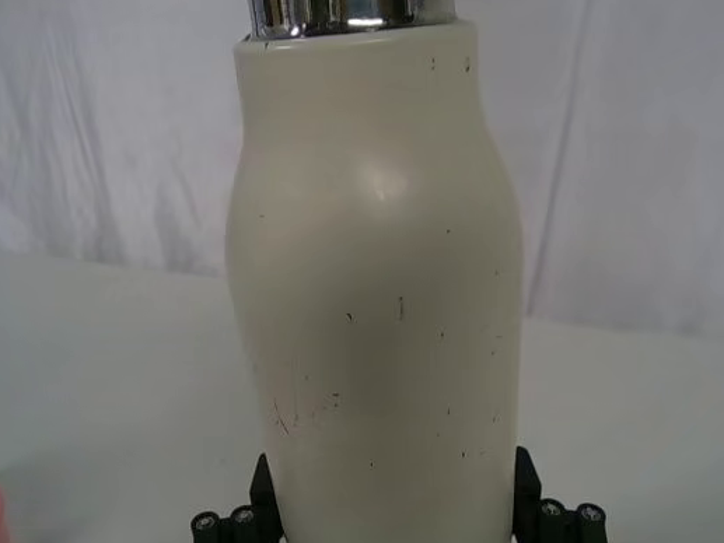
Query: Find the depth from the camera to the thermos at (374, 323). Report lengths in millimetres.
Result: 108
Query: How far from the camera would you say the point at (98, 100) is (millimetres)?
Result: 620
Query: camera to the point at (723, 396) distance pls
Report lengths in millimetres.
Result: 331
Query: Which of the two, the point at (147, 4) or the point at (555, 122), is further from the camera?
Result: point at (147, 4)
